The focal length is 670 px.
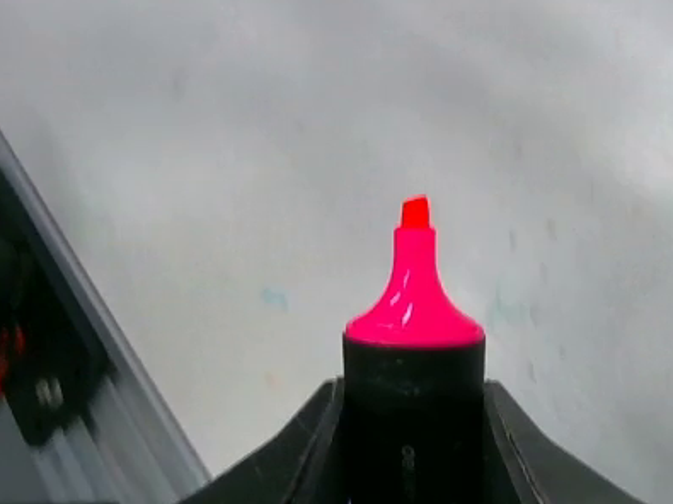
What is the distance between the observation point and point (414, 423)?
0.403ft

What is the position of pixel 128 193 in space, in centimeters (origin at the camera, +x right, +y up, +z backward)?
(-11.5, 3.2, -39.3)

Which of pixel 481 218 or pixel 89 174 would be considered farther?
pixel 89 174

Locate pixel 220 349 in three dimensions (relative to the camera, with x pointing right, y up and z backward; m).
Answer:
(-0.055, -0.047, -0.328)

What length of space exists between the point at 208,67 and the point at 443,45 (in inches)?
5.65

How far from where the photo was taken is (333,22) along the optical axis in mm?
325

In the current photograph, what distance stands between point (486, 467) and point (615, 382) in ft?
0.38

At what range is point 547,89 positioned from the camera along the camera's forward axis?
25.2cm

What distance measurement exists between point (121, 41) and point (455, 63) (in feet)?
0.77

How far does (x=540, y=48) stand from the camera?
0.842ft

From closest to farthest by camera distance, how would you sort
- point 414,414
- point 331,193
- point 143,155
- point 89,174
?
1. point 414,414
2. point 331,193
3. point 143,155
4. point 89,174

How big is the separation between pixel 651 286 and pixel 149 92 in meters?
0.30

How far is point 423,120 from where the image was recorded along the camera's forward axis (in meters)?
0.28

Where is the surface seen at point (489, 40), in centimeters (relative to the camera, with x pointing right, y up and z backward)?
(6.2, 8.6, -27.1)

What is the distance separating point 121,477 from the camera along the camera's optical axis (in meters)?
0.35

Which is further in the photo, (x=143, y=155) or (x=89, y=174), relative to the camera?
(x=89, y=174)

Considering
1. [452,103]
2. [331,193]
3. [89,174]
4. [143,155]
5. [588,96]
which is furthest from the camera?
[89,174]

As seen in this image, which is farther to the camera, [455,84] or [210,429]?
[210,429]

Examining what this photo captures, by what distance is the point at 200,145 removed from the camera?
36.5cm

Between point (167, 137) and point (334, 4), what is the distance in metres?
0.12

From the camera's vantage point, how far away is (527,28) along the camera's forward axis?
0.26 metres

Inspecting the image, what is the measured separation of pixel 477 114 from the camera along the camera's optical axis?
26.8cm

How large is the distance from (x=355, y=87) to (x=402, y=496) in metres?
0.22
